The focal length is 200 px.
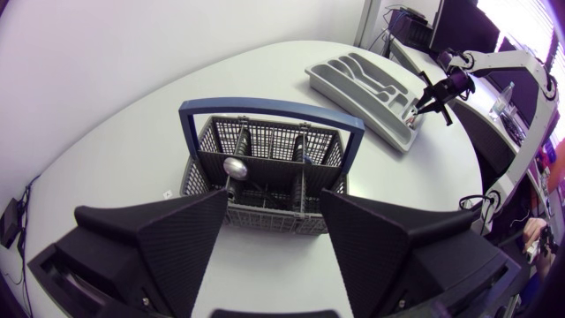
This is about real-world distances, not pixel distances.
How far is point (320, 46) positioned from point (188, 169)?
2.523ft

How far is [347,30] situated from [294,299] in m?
1.357

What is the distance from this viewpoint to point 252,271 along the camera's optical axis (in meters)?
0.278

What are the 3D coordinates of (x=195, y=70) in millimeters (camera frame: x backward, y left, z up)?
(-640, 279, 263)

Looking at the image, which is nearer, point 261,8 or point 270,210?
point 270,210

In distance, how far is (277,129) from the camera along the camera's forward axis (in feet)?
1.081

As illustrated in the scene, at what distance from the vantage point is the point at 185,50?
0.563 m

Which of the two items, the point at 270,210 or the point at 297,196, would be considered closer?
the point at 270,210

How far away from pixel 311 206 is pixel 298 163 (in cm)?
11.9

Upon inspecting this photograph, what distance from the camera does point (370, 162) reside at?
1.389ft

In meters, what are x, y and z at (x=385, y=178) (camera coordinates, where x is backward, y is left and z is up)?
(-0.395, -0.249, -0.078)

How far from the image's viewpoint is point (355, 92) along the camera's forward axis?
0.539 metres

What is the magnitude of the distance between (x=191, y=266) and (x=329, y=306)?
0.307m

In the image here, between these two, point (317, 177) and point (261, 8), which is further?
point (261, 8)

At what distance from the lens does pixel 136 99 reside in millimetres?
536

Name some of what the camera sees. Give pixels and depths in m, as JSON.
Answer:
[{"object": "basket", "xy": [264, 168], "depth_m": 0.291}]

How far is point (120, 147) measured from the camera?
0.412 meters

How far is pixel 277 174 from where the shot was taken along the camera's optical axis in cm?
30.0
